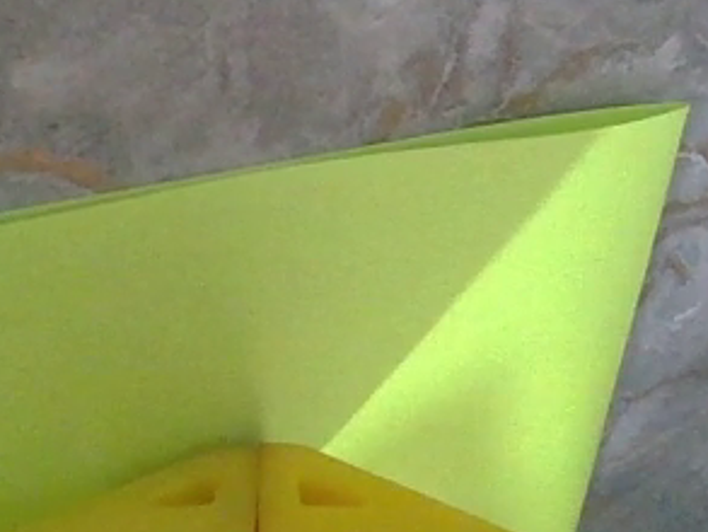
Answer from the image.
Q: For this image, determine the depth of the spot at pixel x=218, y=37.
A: I'd estimate 2.9in.
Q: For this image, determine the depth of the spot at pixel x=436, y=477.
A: I'd estimate 4.6in.
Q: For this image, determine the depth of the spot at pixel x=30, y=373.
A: I'd estimate 2.9in.
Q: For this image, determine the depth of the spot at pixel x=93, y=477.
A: I'd estimate 3.2in.
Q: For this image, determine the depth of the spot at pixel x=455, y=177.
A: I'd estimate 3.8in.
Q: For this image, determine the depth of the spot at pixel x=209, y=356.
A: I'd estimate 3.3in.
